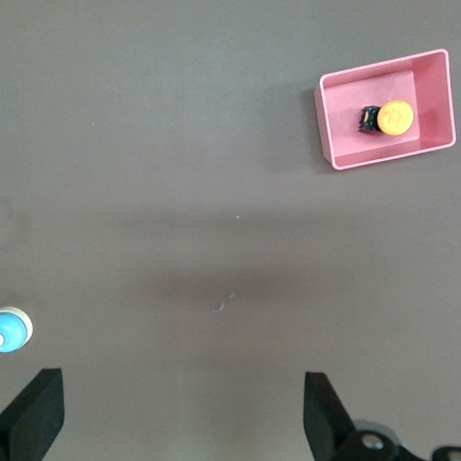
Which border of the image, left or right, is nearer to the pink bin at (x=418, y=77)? right
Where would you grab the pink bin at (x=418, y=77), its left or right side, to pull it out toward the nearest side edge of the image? right
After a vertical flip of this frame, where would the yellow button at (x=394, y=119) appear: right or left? right
